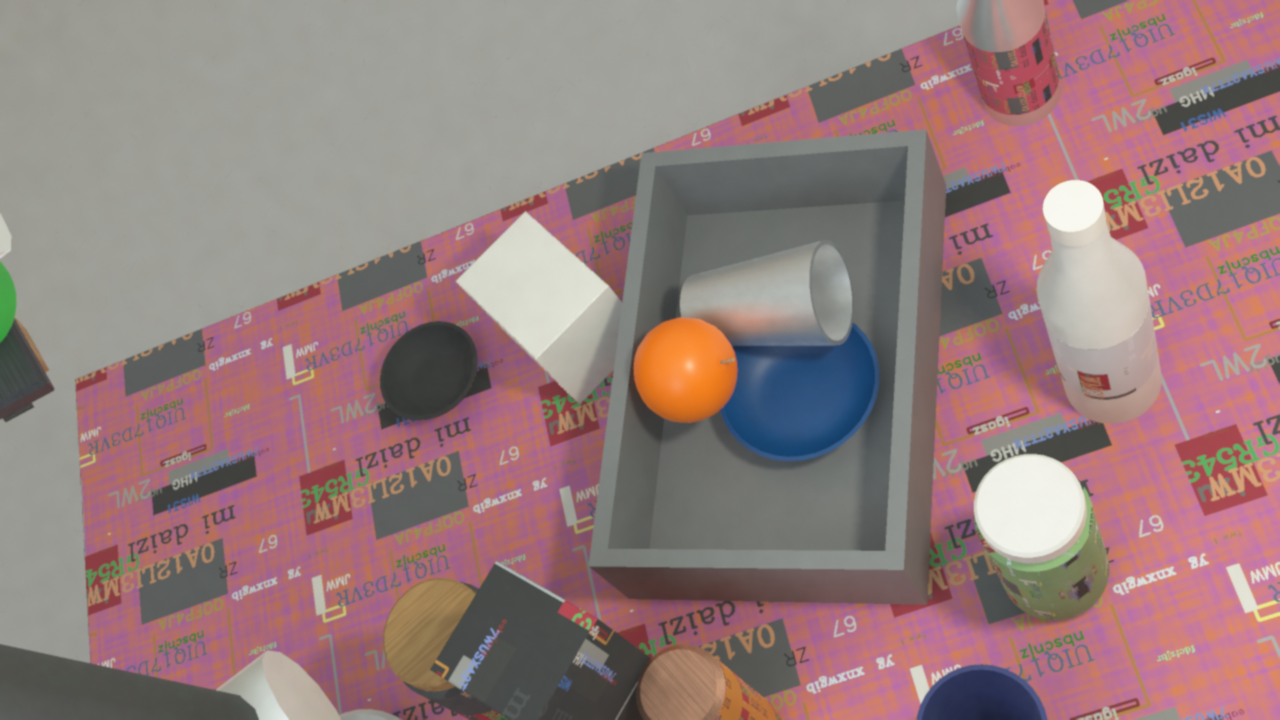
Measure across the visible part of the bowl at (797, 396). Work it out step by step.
Physical size ≈ 10.8 cm
Endpoints: (720, 411), (878, 382)
Size in pixels = √((878 − 720)² + (411 − 382)²) = 161 px
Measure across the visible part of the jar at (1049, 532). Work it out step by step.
Physical size ≈ 6.2 cm
Endpoints: (991, 562), (1093, 511)
Size in pixels = √((1093 − 991)² + (562 − 511)²) = 114 px
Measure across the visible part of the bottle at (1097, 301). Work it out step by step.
Physical size ≈ 5.8 cm
Endpoints: (1042, 311), (1147, 292)
Size in pixels = √((1147 − 1042)² + (311 − 292)²) = 107 px
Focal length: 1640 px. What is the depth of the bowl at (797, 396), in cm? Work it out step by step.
Depth = focal length × physical size ÷ size in pixels = 1640 × 10.8 ÷ 161 = 110.0 cm
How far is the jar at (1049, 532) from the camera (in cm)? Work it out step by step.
Depth = focal length × physical size ÷ size in pixels = 1640 × 6.2 ÷ 114 = 89.2 cm
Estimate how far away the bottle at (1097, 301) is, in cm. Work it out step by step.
Depth = focal length × physical size ÷ size in pixels = 1640 × 5.8 ÷ 107 = 88.9 cm
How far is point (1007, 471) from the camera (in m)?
0.91
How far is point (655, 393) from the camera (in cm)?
104.4
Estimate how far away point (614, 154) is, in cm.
237.2
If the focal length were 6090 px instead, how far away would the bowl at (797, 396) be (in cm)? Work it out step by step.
Depth = focal length × physical size ÷ size in pixels = 6090 × 10.8 ÷ 161 = 408.5 cm
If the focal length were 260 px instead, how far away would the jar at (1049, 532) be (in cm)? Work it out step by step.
Depth = focal length × physical size ÷ size in pixels = 260 × 6.2 ÷ 114 = 14.1 cm
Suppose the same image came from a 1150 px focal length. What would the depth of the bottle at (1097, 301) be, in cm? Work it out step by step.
Depth = focal length × physical size ÷ size in pixels = 1150 × 5.8 ÷ 107 = 62.3 cm
